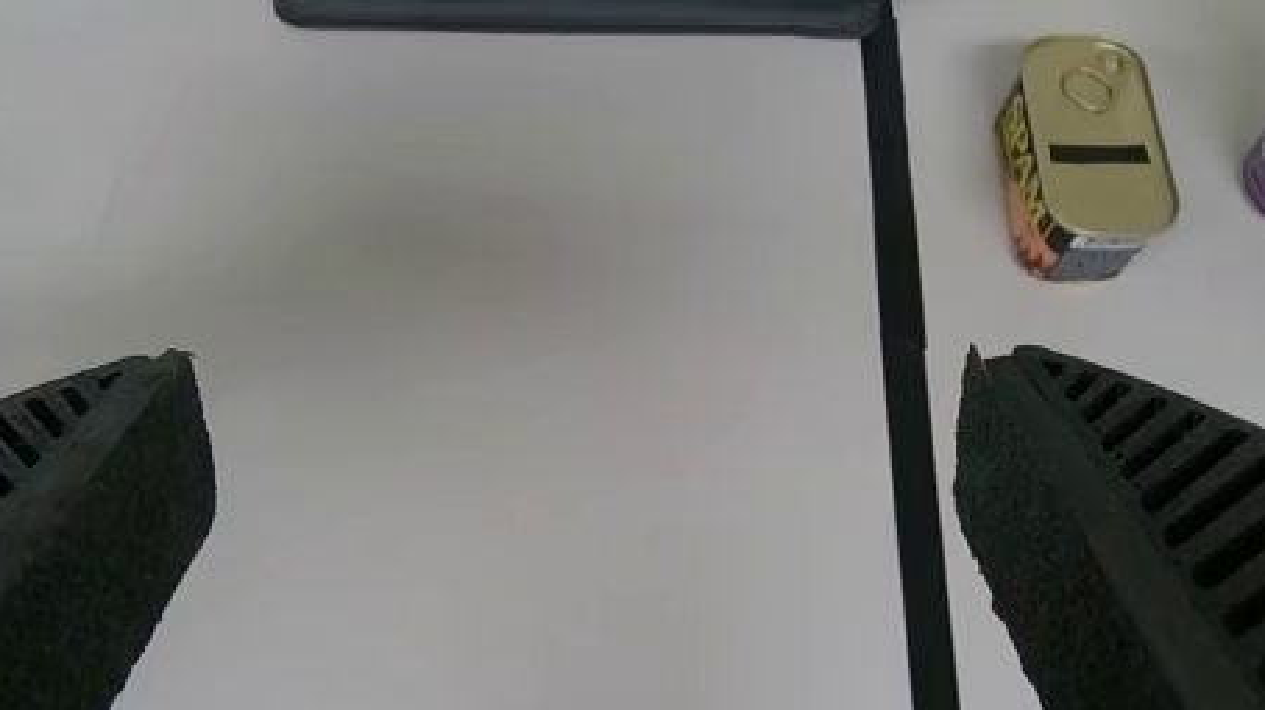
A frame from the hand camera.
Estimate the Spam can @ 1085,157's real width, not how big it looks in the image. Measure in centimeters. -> Roughly 6.5 centimeters.
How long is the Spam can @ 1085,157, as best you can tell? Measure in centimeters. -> Roughly 10.9 centimeters.
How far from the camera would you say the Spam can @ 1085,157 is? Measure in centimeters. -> Roughly 46.4 centimeters.
